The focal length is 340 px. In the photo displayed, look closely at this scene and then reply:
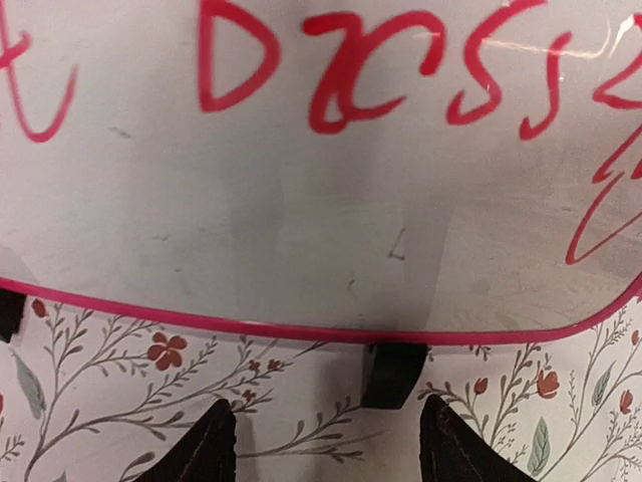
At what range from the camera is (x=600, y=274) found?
0.226 ft

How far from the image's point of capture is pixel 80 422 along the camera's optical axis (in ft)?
0.300

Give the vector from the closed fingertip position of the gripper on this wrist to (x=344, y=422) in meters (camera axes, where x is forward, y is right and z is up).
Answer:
(0.007, 0.006, -0.007)

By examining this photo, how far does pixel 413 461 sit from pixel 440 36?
0.118 meters

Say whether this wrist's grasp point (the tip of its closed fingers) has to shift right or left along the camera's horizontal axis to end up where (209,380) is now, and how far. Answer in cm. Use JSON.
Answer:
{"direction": "left", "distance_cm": 3.9}

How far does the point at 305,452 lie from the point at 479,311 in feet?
0.230

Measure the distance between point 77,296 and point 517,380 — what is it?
0.155m

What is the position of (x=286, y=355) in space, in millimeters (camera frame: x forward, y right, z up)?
(107, -12, -38)

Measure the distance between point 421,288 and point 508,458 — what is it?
0.088 metres

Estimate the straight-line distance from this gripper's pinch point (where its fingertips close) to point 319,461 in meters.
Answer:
0.020

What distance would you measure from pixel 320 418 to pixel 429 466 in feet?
0.126

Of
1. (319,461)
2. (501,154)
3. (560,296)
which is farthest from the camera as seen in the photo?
(319,461)

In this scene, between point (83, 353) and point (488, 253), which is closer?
point (488, 253)

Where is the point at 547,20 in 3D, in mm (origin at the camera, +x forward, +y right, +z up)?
(34, 32, 31)

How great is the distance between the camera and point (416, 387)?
0.346ft

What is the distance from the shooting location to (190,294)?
0.260 feet

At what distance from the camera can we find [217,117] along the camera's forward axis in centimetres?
4.8

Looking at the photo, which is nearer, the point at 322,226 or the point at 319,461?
the point at 322,226

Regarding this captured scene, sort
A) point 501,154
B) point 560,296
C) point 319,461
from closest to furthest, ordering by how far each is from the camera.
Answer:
1. point 501,154
2. point 560,296
3. point 319,461

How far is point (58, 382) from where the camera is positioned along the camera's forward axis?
9.5 centimetres

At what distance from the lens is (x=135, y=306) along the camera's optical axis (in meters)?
0.087

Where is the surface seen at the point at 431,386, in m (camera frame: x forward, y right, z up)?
(0.106, 0.037, -0.050)

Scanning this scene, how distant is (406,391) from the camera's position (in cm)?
8.7

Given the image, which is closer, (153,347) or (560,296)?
(560,296)

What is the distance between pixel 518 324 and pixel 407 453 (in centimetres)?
5.6

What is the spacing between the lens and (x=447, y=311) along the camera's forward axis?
79 mm

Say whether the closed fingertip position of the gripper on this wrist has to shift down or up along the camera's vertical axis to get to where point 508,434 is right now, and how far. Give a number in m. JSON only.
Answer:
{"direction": "down", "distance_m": 0.020}
